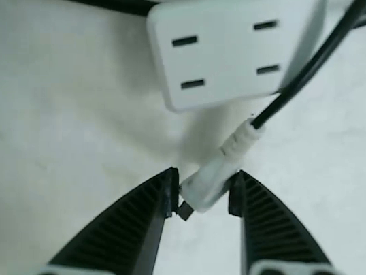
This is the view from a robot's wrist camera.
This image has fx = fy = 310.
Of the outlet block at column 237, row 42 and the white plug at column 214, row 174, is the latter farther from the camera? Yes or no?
yes
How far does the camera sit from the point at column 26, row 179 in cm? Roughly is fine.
14 centimeters
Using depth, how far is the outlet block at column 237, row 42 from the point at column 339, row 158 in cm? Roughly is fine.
7 centimeters
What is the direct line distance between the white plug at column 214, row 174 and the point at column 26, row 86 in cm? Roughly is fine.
8 centimeters
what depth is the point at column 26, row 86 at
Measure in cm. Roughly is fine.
12 centimeters
